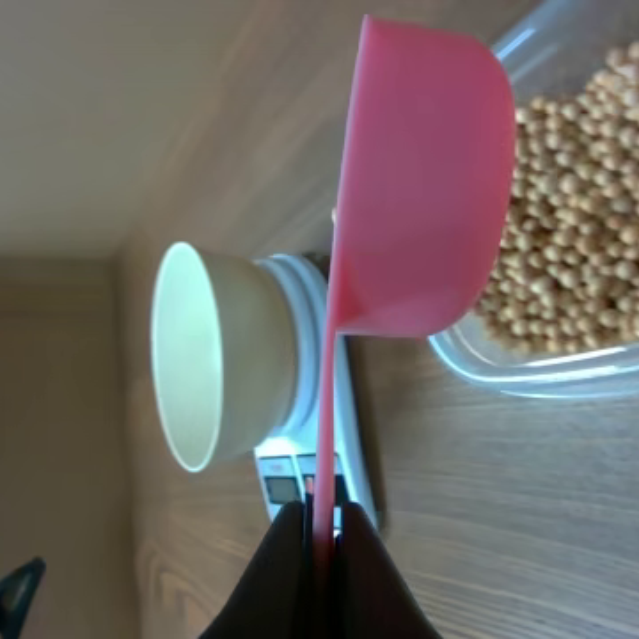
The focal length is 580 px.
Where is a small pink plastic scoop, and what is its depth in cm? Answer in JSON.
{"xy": [430, 123], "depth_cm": 10.7}
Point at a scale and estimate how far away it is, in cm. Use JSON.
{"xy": [284, 453], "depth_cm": 46.6}
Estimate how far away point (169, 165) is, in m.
0.811
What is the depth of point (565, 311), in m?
0.199
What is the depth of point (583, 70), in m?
0.193
